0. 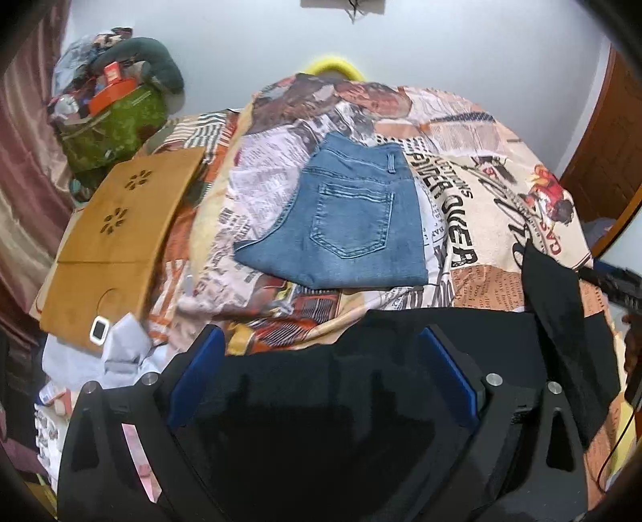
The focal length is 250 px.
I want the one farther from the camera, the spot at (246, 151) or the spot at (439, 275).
the spot at (246, 151)
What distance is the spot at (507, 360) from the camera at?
0.171 m
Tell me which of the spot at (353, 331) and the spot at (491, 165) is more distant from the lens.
the spot at (491, 165)
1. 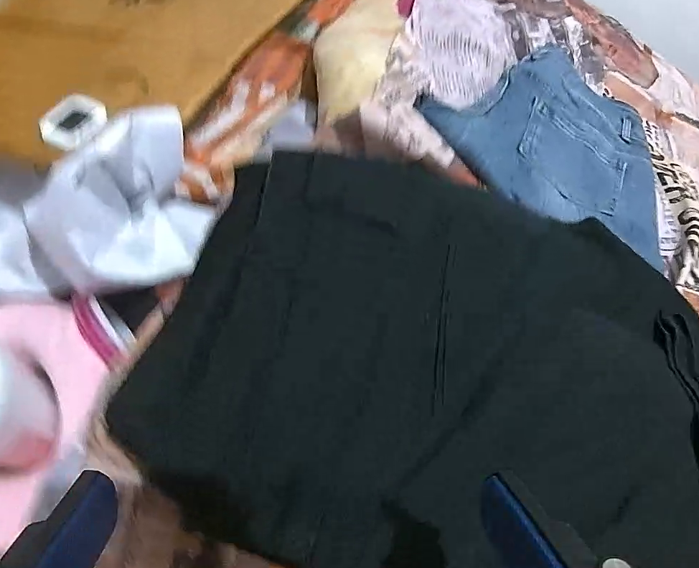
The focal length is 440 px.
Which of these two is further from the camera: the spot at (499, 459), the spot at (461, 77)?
the spot at (461, 77)
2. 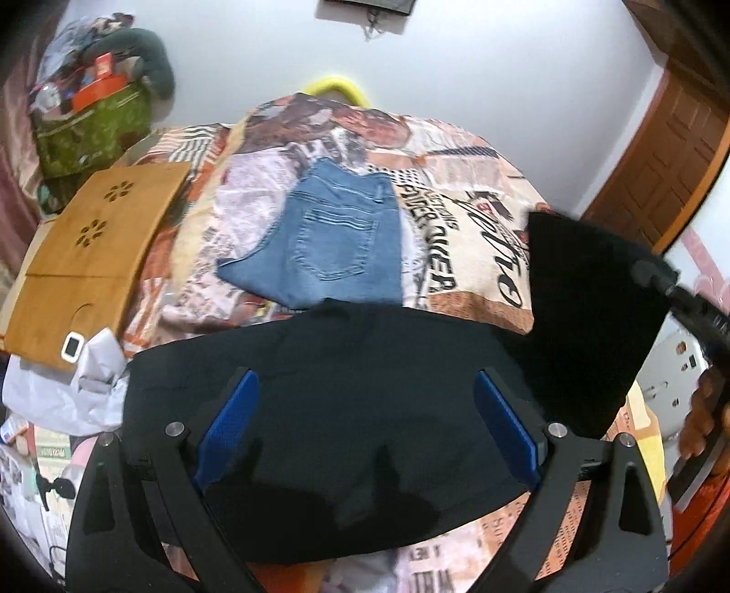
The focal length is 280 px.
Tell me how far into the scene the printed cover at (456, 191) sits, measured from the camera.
0.581 m
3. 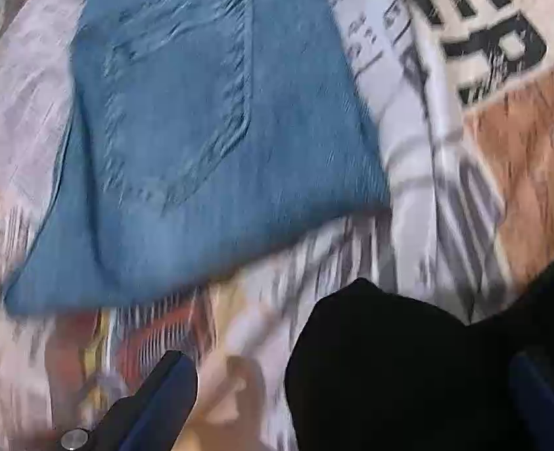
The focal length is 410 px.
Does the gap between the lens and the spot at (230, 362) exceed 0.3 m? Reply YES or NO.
NO
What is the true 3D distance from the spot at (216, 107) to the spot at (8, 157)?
0.206 m
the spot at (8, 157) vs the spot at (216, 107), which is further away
the spot at (8, 157)
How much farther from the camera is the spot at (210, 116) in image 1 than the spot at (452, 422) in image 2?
0.137 m
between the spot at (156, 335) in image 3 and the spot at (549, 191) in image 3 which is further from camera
the spot at (156, 335) in image 3
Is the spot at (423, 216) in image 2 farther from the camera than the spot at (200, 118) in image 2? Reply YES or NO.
NO
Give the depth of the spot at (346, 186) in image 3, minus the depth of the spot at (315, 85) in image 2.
-0.923 m
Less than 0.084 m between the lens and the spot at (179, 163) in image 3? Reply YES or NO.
NO
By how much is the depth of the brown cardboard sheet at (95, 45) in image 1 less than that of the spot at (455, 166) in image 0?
0.083 m
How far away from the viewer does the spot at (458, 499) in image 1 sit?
0.148 m
